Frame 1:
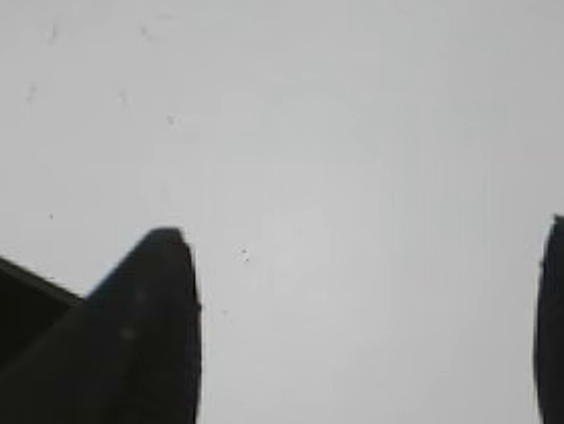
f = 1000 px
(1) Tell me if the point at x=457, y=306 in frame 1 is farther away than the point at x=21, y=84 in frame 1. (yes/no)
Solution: no
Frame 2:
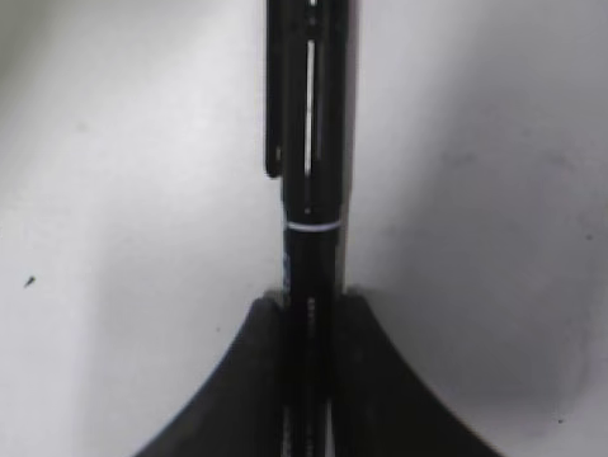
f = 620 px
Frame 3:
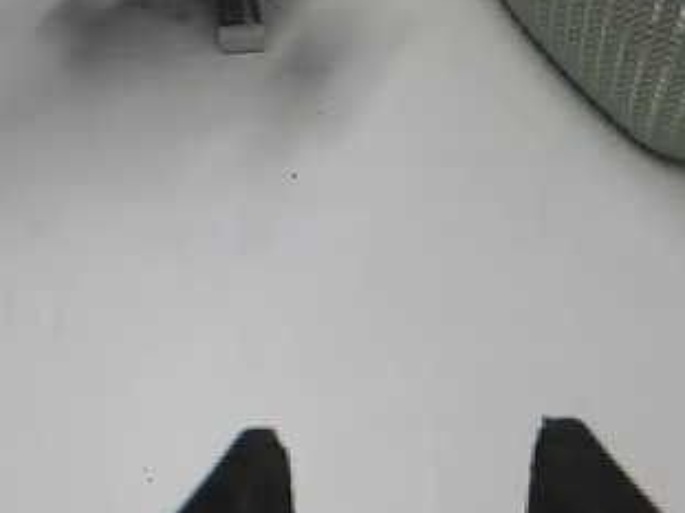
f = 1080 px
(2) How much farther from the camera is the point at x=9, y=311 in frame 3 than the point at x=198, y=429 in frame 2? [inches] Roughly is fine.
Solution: 13 inches
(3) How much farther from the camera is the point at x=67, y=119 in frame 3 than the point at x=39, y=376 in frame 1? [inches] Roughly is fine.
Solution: 15 inches
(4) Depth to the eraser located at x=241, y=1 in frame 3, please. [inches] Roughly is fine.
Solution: about 20 inches
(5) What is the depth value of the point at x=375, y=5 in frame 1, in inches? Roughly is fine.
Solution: about 17 inches
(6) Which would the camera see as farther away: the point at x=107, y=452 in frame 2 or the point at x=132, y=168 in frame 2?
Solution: the point at x=107, y=452 in frame 2
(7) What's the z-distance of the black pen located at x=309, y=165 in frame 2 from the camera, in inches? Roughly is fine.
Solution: about 4 inches
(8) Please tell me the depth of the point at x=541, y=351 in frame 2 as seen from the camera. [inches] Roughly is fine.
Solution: about 5 inches
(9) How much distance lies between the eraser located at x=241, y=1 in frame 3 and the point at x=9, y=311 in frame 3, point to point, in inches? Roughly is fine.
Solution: about 7 inches
